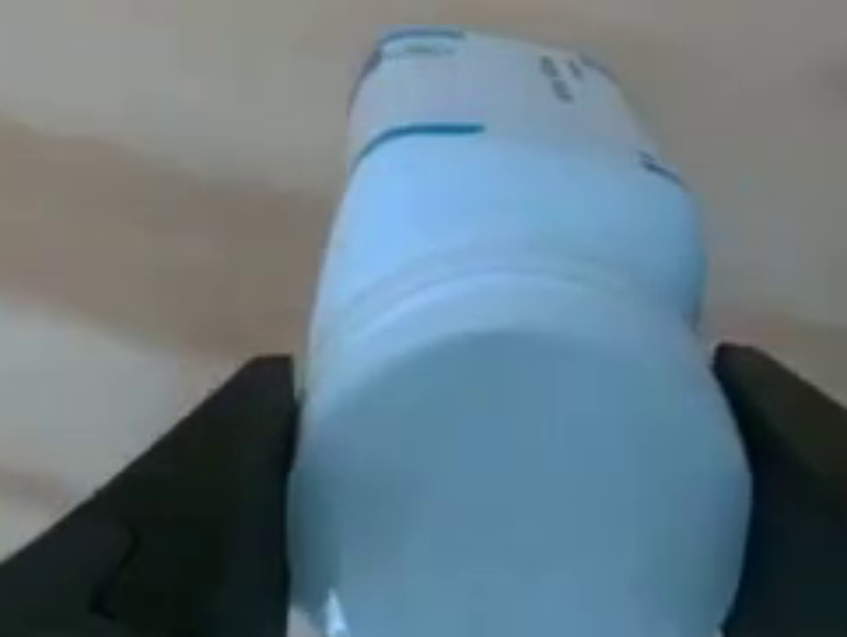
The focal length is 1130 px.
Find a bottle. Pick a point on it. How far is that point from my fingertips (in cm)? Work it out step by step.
Where the fingertips would meet: pixel (465, 405), depth ≈ 10.9 cm
Bottle: pixel (523, 481), depth ≈ 8.4 cm
Forward = object depth - fingertip depth = 8.4 - 10.9 = -2.5 cm
Right of the fingertips ≈ 0.2 cm
Down from the fingertips ≈ 0.1 cm
Total distance = sqrt(forward^2 + right^2 + down^2) = sqrt((-2.5)^2 + 0.2^2 + 0.1^2) = 2.5 cm
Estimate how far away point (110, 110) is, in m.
0.194
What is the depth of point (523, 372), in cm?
8.2
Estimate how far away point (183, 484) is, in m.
0.076
